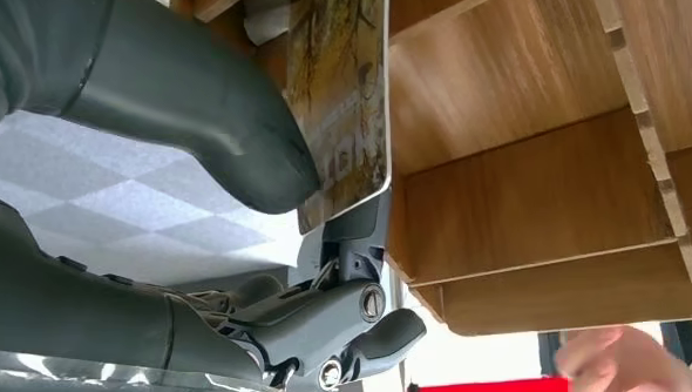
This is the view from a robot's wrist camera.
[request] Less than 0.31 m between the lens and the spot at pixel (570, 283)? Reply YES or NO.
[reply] YES
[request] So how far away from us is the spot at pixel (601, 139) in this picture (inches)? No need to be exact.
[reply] 7 in from the camera.
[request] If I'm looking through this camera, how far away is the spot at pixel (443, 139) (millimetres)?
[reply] I'd say 211 mm.
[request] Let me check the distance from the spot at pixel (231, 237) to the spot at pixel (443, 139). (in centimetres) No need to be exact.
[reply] The distance is about 291 cm.
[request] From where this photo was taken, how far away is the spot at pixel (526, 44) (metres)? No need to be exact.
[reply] Depth: 0.17 m.
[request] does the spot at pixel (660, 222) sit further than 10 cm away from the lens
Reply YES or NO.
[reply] YES
